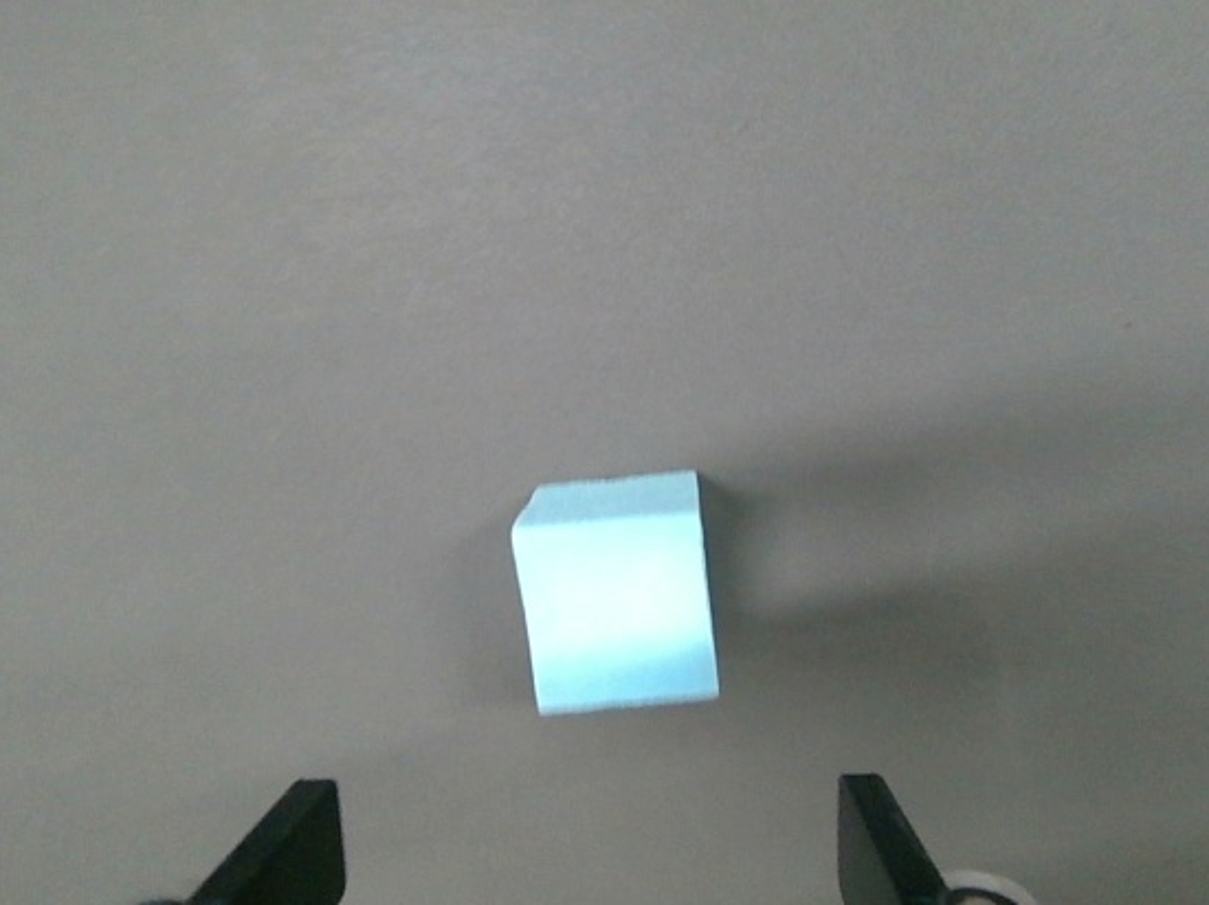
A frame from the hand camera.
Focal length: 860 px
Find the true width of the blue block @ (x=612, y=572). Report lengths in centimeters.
About 5.5 centimetres across.
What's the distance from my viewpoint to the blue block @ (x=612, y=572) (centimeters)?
25.2 centimetres from the camera.
